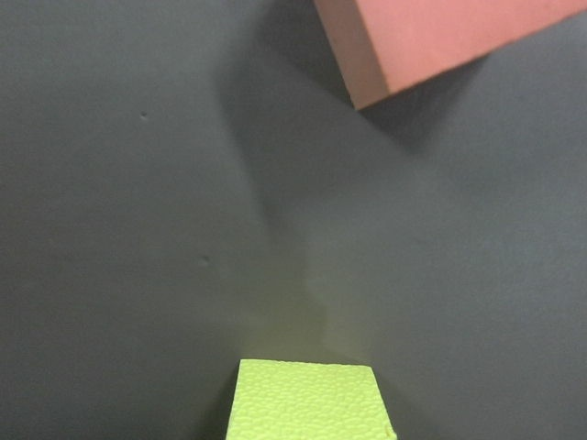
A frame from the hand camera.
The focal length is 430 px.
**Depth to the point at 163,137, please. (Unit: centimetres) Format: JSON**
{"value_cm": 17.2}

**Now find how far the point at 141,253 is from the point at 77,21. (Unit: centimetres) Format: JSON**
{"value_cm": 9.4}

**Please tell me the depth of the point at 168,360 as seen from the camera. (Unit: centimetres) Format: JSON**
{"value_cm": 19.3}

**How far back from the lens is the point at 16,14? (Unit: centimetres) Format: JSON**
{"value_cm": 16.2}

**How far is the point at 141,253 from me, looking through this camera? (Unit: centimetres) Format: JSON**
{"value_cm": 18.2}

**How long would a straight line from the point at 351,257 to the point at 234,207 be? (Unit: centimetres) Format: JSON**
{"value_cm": 5.4}

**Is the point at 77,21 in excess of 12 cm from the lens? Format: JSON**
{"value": true}

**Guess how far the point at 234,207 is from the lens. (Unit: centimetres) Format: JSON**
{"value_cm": 17.9}

